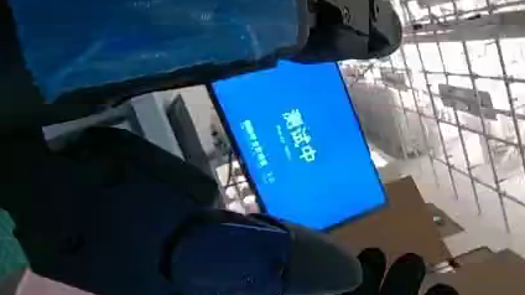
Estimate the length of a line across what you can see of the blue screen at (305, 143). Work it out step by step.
True span ≈ 33.0 cm
Endpoints: (243, 166), (358, 124)
Span in pixels = √((358 - 243)² + (166 - 124)²) = 122 px
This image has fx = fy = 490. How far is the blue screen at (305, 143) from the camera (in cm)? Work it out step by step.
Depth = focal length · true span / span in pixels = 490 · 33.0 / 122 = 132.5 cm
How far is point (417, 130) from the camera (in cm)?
565.5
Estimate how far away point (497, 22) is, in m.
3.70
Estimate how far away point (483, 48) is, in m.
4.14
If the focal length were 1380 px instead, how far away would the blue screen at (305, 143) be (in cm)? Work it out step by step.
Depth = focal length · true span / span in pixels = 1380 · 33.0 / 122 = 373.3 cm
